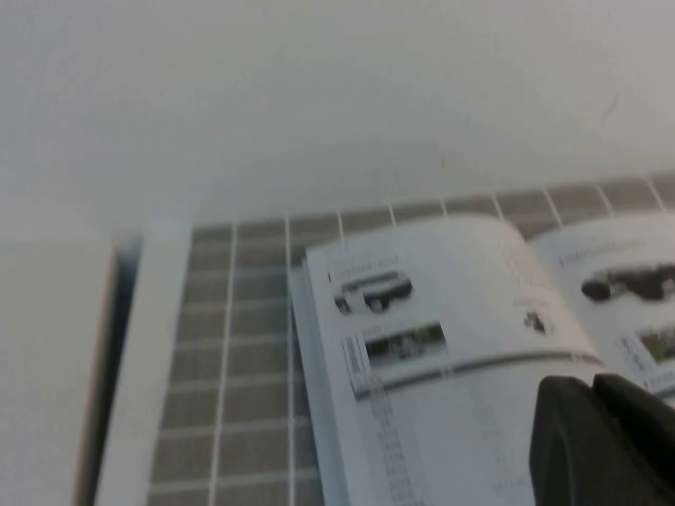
What depth would a depth sensor at the camera report for the spot at pixel 50,171?
A) 113.6 cm
B) 57.2 cm
B) 57.2 cm
Estimate the real-world distance between the spot at pixel 648,332 and the spot at pixel 497,281.
A) 7.8 cm
B) 11.9 cm
B) 11.9 cm
does the camera sit more than 80 cm from the spot at pixel 468,407
A) No
B) Yes
A) No
For this image, determine the depth of the spot at pixel 497,281.
A) 23.2 cm
B) 50.6 cm
C) 110.7 cm
B) 50.6 cm
